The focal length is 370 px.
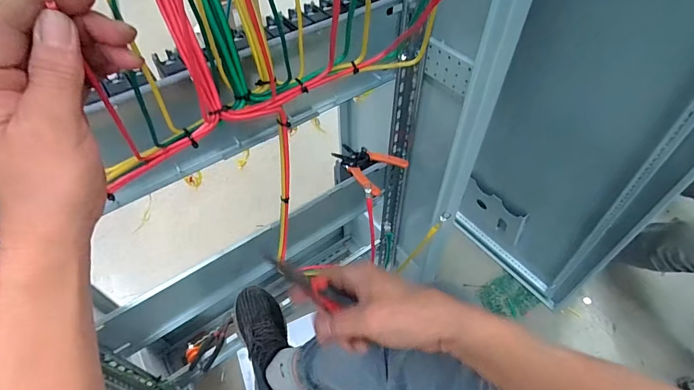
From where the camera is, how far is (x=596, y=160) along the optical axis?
0.719 metres

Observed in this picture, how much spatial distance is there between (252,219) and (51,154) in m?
1.246

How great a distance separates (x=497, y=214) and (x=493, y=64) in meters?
0.704

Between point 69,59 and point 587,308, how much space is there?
1429 millimetres

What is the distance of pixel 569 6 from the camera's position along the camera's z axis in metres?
0.725

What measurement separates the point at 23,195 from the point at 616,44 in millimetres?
807

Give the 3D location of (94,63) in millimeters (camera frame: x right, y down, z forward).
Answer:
(-172, -89, 253)

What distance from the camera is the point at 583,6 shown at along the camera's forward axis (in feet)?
2.269

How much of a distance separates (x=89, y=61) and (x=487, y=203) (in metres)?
1.006

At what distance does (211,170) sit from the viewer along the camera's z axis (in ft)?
4.583

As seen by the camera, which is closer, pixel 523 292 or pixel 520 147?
pixel 520 147

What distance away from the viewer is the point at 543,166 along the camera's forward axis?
0.888 meters

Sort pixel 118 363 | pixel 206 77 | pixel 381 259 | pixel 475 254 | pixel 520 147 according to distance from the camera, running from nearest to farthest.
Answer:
pixel 206 77, pixel 118 363, pixel 520 147, pixel 381 259, pixel 475 254

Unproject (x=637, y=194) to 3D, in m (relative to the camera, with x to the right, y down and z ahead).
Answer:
(0.492, 0.000, 0.630)

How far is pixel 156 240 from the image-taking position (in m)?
1.332

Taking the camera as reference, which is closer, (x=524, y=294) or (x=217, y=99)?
(x=217, y=99)

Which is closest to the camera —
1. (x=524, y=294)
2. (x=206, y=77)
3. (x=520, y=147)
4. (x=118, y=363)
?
(x=206, y=77)

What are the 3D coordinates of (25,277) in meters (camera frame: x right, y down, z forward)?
(-0.181, 0.046, 0.209)

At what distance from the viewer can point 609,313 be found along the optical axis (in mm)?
1184

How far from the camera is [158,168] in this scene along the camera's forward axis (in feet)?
1.572

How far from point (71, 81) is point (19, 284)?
0.118 metres

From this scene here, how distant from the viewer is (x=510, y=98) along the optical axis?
0.953m

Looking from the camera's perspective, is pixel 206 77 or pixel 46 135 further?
pixel 206 77
